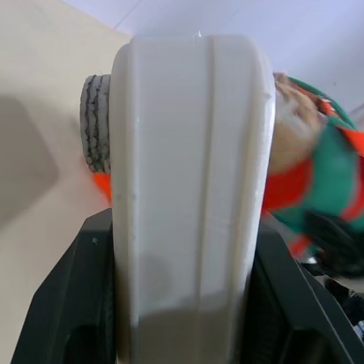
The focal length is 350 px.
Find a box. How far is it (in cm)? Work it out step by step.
Location: (190, 203)
Opposite edges: (113, 220), (258, 220)
Size in the image = 258 - 113 = 145 px
True size: about 2.7 cm
Depth = focal length * true size / size in the image = 350 * 2.7 / 145 = 6.5 cm
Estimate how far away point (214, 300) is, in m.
0.066
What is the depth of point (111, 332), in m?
0.066
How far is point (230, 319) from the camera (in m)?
0.067
